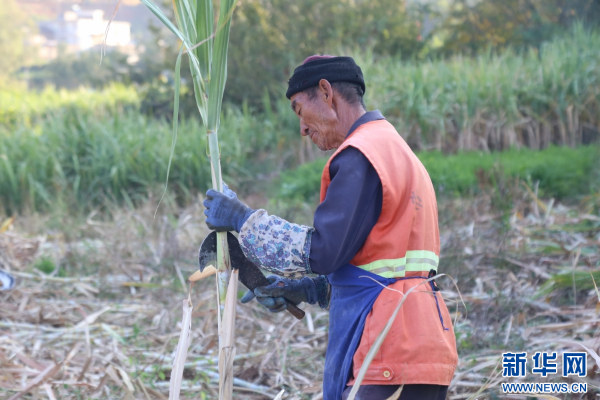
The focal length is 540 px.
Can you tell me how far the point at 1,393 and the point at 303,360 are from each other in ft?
5.29

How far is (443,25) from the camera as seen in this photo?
14.3 m

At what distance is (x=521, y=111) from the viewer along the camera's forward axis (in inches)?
315

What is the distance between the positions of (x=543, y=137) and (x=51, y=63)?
171 ft

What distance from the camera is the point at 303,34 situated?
37.2 feet

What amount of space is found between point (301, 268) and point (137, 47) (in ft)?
151

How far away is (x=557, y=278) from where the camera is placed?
11.0 feet

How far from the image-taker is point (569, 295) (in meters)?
3.58

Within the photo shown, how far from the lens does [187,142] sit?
800cm

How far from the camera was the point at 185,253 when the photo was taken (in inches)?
197

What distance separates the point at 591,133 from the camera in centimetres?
795

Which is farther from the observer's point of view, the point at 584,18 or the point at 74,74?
the point at 74,74

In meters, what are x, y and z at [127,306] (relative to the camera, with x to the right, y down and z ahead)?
(-1.32, 0.82, 4.17)

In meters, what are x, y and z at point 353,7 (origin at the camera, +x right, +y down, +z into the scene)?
(1.17, -4.20, 11.88)

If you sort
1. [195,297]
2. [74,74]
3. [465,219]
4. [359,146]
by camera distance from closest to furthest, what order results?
[359,146] < [195,297] < [465,219] < [74,74]

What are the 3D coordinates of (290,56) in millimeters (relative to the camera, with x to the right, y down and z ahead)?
(-189, -2806, 10617)

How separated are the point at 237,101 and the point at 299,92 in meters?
9.78

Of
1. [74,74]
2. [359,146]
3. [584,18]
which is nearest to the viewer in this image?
[359,146]

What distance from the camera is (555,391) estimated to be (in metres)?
2.58

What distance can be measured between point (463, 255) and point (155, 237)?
2.98 metres

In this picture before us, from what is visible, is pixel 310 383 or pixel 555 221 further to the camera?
pixel 555 221

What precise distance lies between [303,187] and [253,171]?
74.4 inches

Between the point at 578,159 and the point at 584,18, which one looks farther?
the point at 584,18
